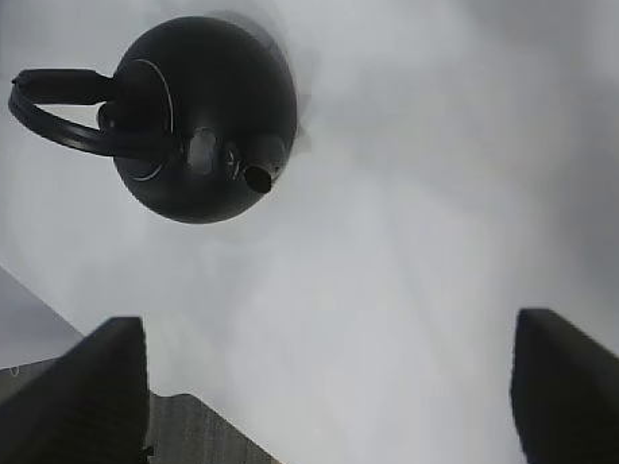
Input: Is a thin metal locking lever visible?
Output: no
